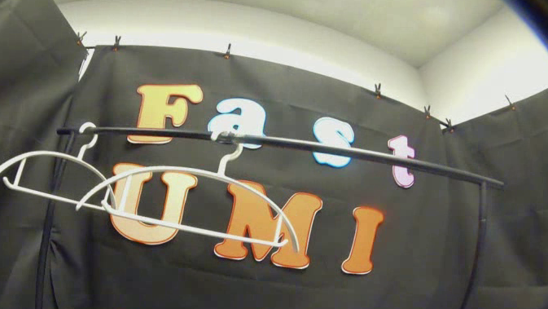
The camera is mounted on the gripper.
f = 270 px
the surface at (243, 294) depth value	745 mm
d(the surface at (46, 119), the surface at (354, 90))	1325 mm
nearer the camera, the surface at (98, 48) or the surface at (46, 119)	the surface at (46, 119)
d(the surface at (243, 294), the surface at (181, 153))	600 mm
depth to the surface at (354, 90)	1176 mm
